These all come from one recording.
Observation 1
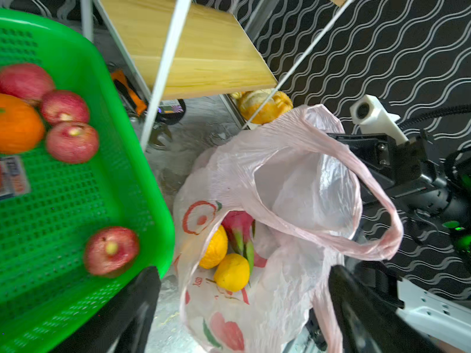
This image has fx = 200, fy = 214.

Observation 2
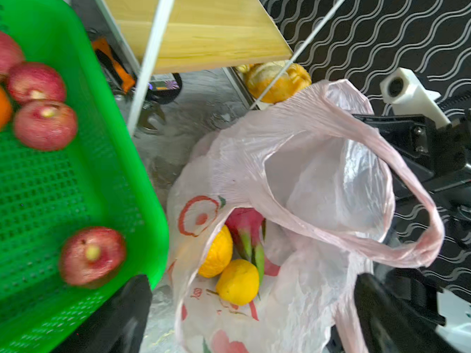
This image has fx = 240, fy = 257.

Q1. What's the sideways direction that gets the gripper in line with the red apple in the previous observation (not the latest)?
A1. Left.

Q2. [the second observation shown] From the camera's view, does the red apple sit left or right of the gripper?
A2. Left.

